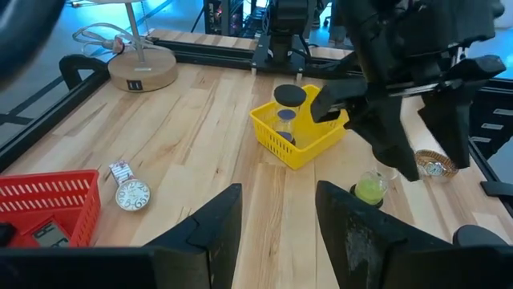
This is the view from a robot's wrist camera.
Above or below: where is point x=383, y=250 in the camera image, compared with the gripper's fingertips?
In the camera image, point x=383, y=250 is below the gripper's fingertips.
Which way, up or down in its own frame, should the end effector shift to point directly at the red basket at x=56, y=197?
It's down.
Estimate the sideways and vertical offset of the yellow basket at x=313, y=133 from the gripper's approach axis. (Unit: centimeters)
It's 8.7 cm right and 8.1 cm down.
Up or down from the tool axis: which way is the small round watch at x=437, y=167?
Move down.
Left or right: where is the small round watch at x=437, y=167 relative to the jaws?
right
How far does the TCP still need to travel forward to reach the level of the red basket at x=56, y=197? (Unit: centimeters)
17.8 cm along the approach axis.
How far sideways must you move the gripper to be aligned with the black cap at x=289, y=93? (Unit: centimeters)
It comes to 3.4 cm right.
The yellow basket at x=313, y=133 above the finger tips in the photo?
Yes.
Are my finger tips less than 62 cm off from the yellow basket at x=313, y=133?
Yes.
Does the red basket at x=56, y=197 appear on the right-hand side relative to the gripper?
No.
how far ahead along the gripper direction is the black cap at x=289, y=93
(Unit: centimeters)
I'd say 27.8 cm.
